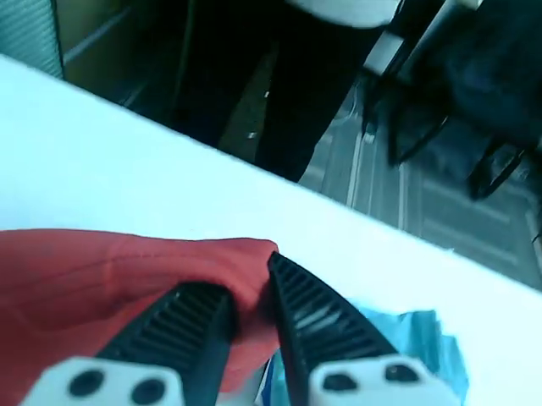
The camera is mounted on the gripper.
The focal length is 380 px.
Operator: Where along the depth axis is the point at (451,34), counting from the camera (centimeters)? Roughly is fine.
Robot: approximately 166 centimeters
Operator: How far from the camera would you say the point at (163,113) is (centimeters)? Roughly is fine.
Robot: approximately 149 centimeters
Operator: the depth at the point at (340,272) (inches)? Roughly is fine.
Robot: approximately 18 inches
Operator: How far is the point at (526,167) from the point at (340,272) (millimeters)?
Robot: approximately 2103 millimeters
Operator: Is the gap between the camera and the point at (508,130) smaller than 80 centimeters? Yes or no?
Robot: no
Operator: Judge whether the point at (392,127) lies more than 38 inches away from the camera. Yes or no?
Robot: yes
